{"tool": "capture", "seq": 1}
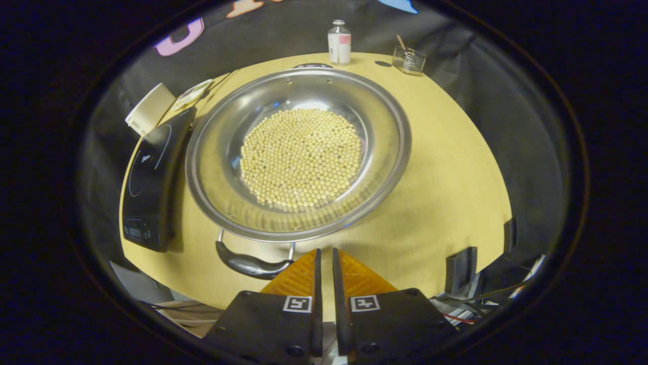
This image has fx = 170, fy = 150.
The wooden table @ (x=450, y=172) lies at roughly 20cm from the camera.
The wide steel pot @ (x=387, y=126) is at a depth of 18cm.
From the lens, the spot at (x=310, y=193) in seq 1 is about 20cm away.
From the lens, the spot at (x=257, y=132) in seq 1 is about 23cm away.
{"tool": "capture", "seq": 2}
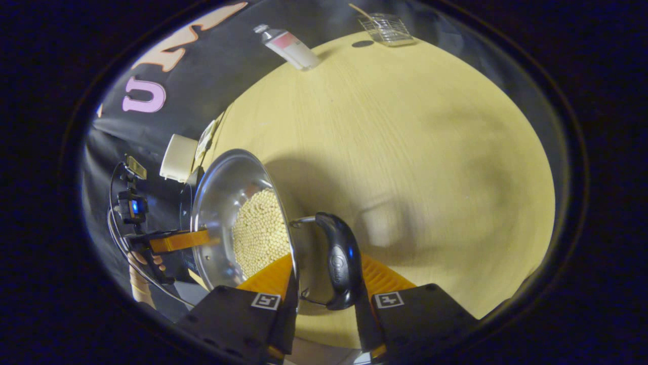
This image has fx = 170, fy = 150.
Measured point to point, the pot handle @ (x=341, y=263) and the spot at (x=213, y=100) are 69cm apart.
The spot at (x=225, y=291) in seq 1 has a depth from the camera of 16cm.
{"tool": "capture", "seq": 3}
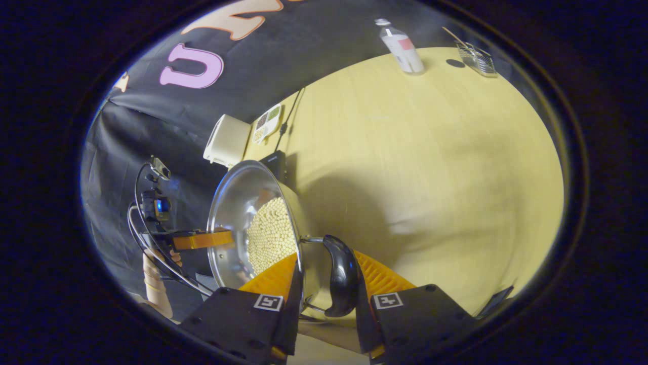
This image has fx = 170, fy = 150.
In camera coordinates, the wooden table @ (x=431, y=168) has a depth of 21cm.
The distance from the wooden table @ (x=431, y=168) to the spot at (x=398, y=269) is 18cm.
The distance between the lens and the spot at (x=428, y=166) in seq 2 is 12cm.
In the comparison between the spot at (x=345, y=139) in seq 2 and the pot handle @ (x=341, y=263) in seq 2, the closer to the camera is the pot handle @ (x=341, y=263) in seq 2.
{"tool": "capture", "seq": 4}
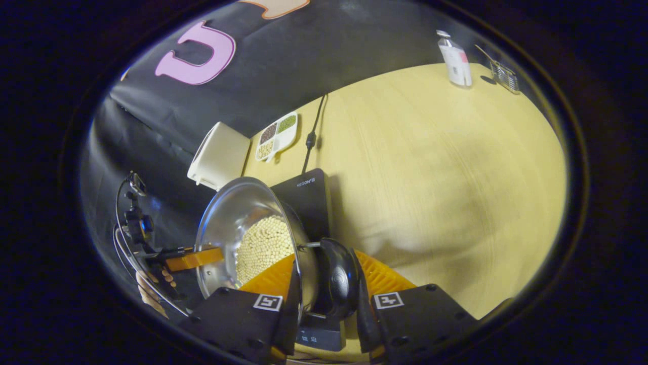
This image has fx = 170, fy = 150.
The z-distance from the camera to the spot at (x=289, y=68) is 33cm.
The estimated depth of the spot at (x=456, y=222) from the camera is 16cm.
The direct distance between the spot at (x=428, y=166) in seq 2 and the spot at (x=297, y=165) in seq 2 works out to 15cm.
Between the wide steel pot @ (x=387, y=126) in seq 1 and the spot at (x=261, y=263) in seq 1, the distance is 22cm.
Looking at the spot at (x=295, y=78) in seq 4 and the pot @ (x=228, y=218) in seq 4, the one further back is the spot at (x=295, y=78) in seq 4.
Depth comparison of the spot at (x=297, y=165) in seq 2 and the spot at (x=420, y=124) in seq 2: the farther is the spot at (x=297, y=165) in seq 2.
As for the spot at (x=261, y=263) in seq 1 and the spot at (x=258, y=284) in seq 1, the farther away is the spot at (x=258, y=284) in seq 1.
